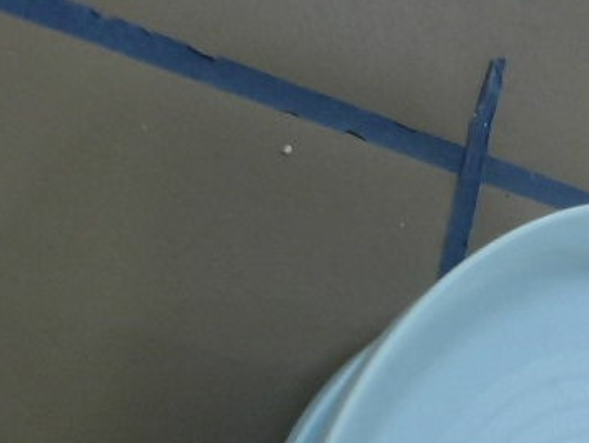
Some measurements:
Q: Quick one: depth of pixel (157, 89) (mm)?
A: 228
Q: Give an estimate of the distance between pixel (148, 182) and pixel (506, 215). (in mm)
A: 131
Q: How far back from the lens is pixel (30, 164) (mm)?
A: 209
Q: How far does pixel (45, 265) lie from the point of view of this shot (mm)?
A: 209
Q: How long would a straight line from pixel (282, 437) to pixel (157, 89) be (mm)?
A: 111
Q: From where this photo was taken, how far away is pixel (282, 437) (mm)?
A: 238
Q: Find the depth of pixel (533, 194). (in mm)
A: 290
